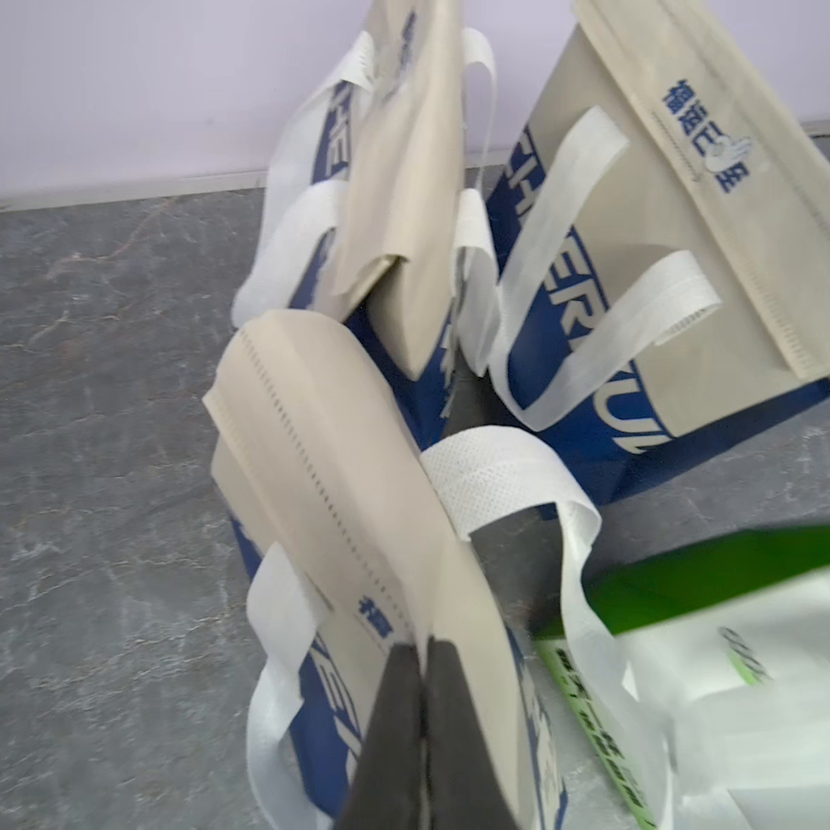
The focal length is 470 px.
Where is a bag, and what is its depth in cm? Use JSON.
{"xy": [683, 229], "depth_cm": 19.6}
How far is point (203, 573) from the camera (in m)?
0.344
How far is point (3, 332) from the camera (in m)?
0.411
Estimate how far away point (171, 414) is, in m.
0.388
